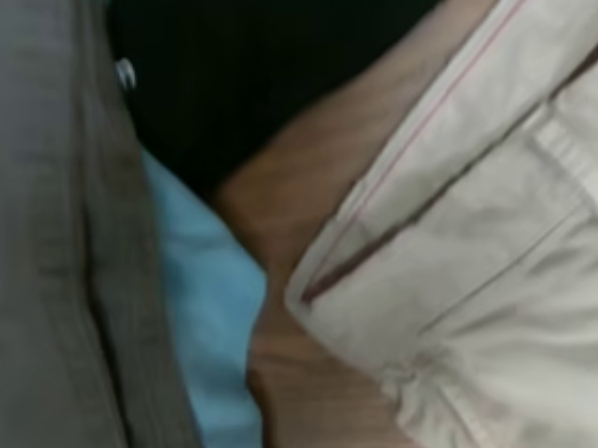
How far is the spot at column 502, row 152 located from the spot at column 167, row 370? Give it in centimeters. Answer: 15.1 centimeters
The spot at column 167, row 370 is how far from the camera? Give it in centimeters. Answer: 26.6 centimeters
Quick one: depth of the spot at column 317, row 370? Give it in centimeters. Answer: 29.1 centimeters
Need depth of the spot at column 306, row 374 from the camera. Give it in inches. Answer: 11.5 inches
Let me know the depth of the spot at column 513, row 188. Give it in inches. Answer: 10.6 inches
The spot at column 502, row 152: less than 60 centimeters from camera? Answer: Yep
